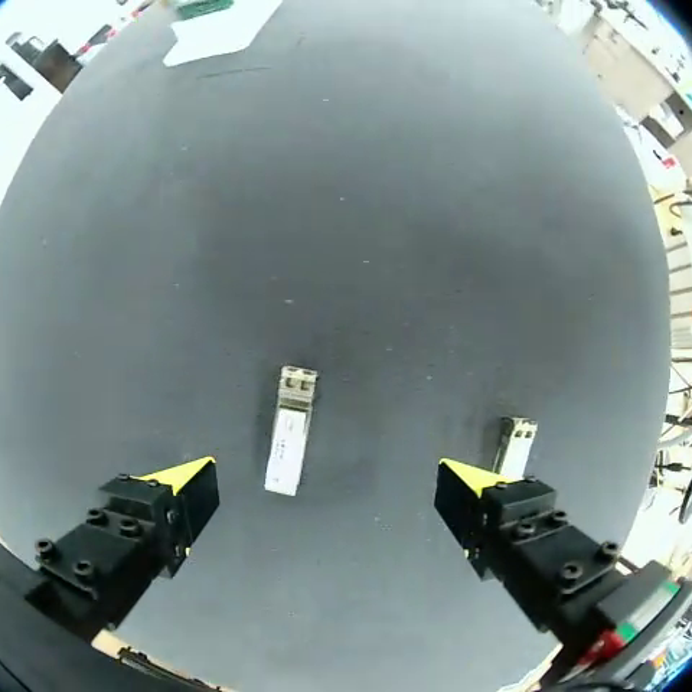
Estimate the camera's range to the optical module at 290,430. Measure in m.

0.120 m.

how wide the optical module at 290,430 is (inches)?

0.6 in.

